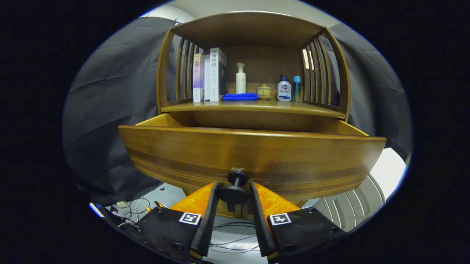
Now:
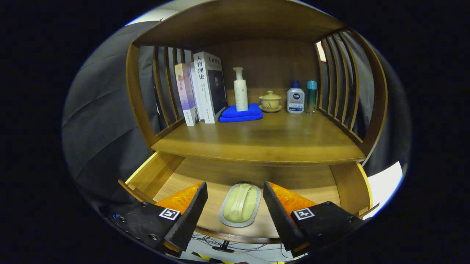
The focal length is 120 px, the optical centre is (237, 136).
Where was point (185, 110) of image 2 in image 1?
[195, 88]
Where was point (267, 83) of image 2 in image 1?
[262, 80]
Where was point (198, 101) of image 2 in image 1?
[207, 83]
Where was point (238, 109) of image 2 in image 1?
[237, 93]
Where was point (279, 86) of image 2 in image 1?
[271, 82]
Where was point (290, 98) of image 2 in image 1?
[280, 88]
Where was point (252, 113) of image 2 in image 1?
[250, 95]
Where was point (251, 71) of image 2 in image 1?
[249, 70]
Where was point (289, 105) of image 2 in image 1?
[279, 94]
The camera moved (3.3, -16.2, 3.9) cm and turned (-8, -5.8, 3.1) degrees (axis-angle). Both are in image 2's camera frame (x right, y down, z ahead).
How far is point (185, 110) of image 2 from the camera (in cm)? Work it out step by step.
In image 1: (195, 88)
Lens distortion: too large to triangulate
Depth by eye ≈ 35.2 cm
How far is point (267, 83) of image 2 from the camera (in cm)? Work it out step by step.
In image 1: (262, 80)
Lens distortion: too large to triangulate
Depth by eye ≈ 43.4 cm
